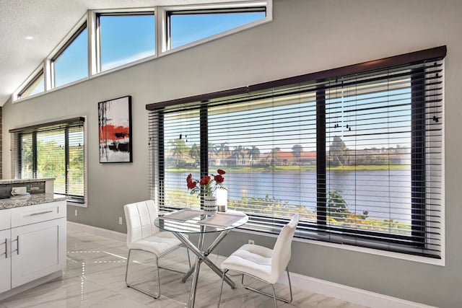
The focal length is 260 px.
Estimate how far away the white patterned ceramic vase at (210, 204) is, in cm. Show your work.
Opposite edges: (212, 195), (212, 212)
True size ~ 17.7 cm
Size in the image = 212 - 195 = 17 px
Distance from the camera = focal length * true size / size in the image = 260 * 17.7 / 17 = 270.7 cm
